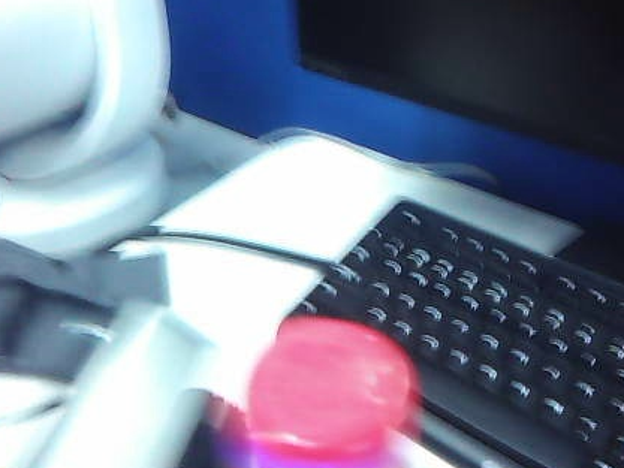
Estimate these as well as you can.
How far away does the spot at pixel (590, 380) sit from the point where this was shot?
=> 36.1 cm
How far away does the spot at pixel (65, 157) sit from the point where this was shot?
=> 56.0 cm
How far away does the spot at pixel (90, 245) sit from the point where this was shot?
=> 54.9 cm
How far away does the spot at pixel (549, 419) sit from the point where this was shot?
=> 35.0 cm
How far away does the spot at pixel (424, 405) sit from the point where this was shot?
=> 37.2 cm
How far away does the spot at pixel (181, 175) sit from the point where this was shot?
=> 67.3 cm
